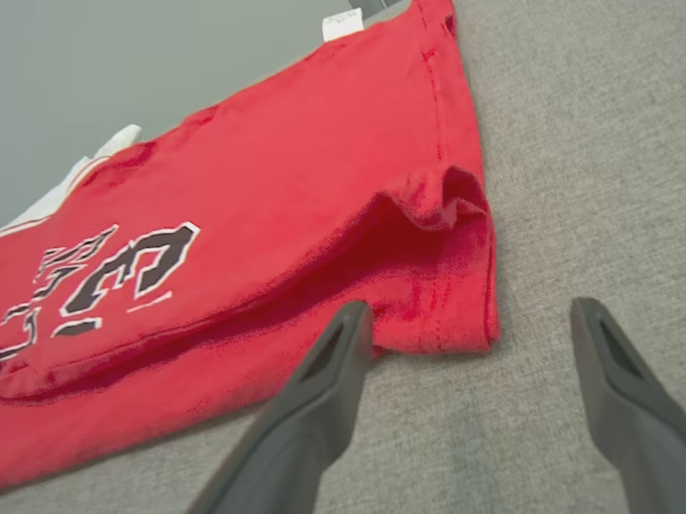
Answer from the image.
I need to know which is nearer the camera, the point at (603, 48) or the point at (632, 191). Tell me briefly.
It's the point at (632, 191).
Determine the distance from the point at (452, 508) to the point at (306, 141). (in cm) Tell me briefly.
Somewhere around 19.4 centimeters.
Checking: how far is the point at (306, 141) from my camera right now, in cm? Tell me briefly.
26.3 centimeters, roughly.
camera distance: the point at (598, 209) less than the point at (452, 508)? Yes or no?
No.
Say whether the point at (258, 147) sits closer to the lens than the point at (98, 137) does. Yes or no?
Yes.
